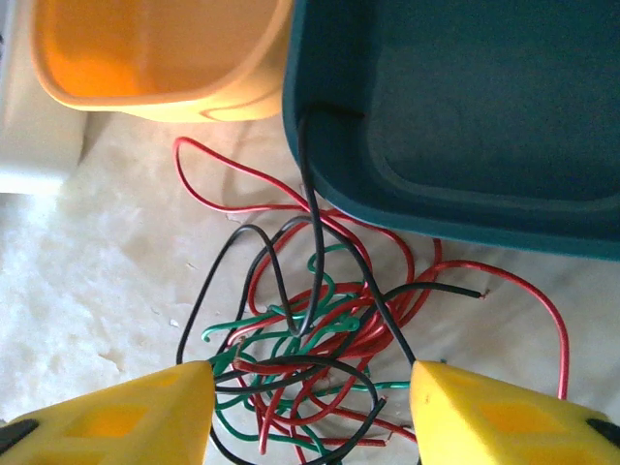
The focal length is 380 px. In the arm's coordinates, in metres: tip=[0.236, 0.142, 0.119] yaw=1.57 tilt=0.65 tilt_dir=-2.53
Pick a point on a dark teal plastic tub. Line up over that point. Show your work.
Dark teal plastic tub: pixel (485, 140)
Where the gripper would land: (391, 323)
Gap right in the image ~ 0.044 m
Gap up in the image ~ 0.084 m
Image right, in the arm's axes = (cos(yaw), sin(yaw)) = (cos(1.57), sin(1.57)) = (0.001, 1.000)
Image up, in the arm's axes = (-sin(yaw), cos(yaw)) = (-1.000, 0.001)
Move = gap right * image right + gap up * image up = 0.044 * (0.001, 1.000) + 0.084 * (-1.000, 0.001) = (-0.084, 0.044) m
New position = tip + move = (0.236, 0.142) + (-0.084, 0.044) = (0.152, 0.186) m
Length of the move = sqrt((-0.084)**2 + 0.044**2) = 0.095 m
Already lined up (within 0.02 m)? 0.095 >= 0.02, so no
